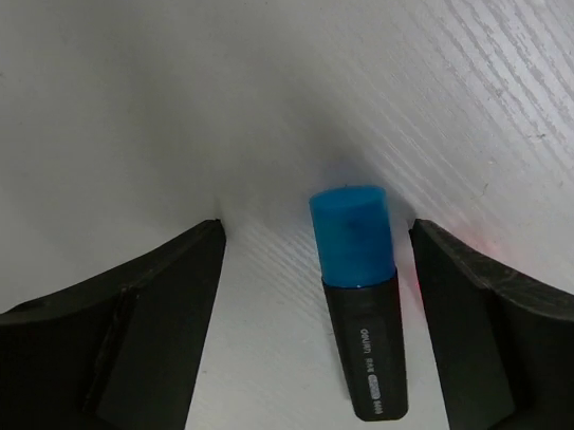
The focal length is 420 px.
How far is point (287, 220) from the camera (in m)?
0.149
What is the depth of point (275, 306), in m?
0.162
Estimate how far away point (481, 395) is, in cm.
8.4
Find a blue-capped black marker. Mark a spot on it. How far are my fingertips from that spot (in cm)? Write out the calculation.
Where the fingertips would meet: pixel (317, 227), depth ≈ 14.9 cm
Blue-capped black marker: pixel (350, 218), depth ≈ 13.3 cm
Ahead = object depth − fingertip depth = 13.3 − 14.9 = -1.6 cm
Right of the fingertips ≈ 1.1 cm
Down from the fingertips ≈ -0.5 cm
Straight-line distance = √(ahead² + right² + down²) = √((-1.6)² + 1.1² + (-0.5)²) = 2.0 cm
